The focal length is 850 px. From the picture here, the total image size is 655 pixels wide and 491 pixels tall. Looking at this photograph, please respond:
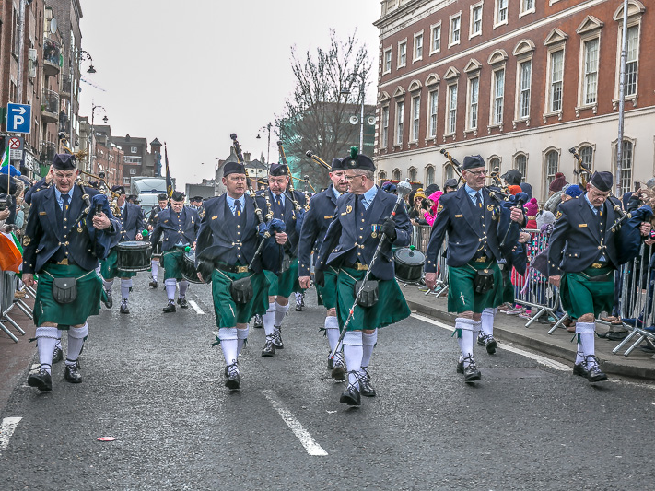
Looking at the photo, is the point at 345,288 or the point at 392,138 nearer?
the point at 345,288

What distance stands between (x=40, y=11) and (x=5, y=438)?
48.8 meters

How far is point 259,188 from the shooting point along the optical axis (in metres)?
14.6

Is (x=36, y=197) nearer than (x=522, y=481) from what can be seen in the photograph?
No

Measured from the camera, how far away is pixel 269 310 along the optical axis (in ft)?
32.4

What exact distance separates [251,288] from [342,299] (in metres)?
0.93

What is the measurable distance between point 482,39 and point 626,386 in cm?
3231

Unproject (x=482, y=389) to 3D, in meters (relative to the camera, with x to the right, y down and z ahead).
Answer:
(1.40, 1.30, 7.71)

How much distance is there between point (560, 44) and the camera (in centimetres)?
3195

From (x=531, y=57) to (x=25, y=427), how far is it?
102 feet

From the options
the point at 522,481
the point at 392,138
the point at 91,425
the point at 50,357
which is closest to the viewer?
the point at 522,481

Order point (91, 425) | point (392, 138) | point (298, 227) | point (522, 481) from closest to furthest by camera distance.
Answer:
1. point (522, 481)
2. point (91, 425)
3. point (298, 227)
4. point (392, 138)

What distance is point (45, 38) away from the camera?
54694mm

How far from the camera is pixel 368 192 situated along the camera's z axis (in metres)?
7.32

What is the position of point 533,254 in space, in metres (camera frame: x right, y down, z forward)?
(3.10, 0.14, 12.82)

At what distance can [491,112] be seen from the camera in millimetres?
37504

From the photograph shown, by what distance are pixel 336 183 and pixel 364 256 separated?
1.98 metres

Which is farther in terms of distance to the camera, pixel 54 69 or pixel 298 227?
pixel 54 69

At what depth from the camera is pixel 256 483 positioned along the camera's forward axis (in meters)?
4.86

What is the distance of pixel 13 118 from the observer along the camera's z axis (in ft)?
66.2

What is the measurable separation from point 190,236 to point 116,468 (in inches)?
391

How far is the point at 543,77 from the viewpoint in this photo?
1308 inches

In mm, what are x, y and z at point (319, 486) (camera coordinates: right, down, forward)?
(-47, 1363, 4824)
